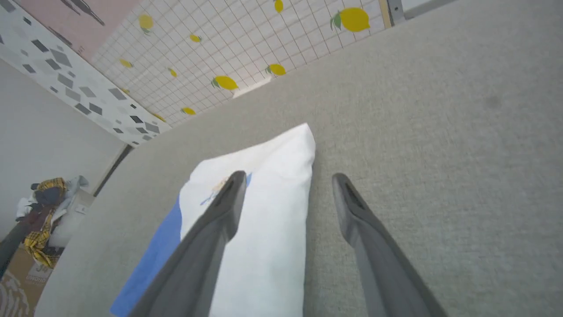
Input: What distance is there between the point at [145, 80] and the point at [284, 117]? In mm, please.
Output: ~1121 mm.
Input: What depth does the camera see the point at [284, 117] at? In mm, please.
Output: ~288 mm.
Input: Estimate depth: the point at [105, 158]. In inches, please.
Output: ~72.6 in.
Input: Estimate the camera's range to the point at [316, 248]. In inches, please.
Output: ~6.6 in.
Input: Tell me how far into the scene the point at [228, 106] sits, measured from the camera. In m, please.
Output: ~0.412 m.
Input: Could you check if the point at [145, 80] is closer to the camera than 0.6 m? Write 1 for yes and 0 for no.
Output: 0
